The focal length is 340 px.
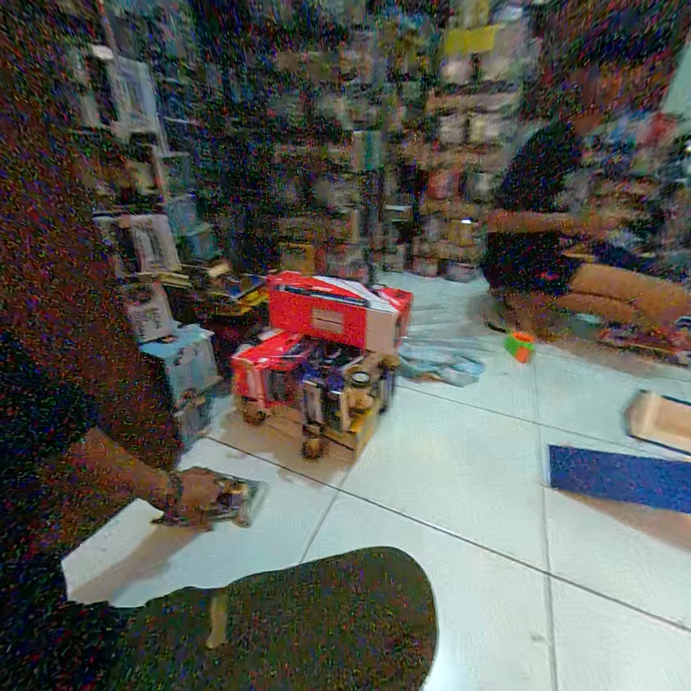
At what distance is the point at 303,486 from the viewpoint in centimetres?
70.4

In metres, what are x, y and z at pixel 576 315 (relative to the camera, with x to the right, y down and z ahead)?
(0.823, -0.107, 1.203)

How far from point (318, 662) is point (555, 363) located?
103.2 cm

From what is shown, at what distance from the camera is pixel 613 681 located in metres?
0.473

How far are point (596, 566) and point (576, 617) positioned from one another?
0.137 meters

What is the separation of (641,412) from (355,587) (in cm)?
86.5

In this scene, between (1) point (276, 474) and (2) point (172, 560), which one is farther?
(1) point (276, 474)

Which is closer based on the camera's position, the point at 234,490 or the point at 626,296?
the point at 234,490

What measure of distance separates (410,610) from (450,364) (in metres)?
0.744

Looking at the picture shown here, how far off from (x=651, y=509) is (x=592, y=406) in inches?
19.10

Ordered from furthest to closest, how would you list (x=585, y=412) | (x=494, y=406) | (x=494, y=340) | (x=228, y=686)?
1. (x=494, y=340)
2. (x=585, y=412)
3. (x=494, y=406)
4. (x=228, y=686)

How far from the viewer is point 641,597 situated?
22.38 inches

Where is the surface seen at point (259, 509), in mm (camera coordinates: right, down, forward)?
(-168, 321, 658)

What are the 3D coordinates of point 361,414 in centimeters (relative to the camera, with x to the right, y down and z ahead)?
(3.5, 14.9, 72.4)

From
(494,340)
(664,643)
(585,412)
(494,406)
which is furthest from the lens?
(494,340)

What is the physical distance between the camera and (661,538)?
0.613m

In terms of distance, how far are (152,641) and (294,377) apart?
0.432 meters

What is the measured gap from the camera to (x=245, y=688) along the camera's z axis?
365mm

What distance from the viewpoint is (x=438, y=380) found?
3.306 ft

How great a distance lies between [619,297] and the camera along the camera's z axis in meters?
1.104

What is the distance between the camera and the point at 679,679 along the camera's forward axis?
46.7 centimetres

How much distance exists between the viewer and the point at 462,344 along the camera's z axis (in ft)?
3.712

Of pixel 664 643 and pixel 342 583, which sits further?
pixel 664 643
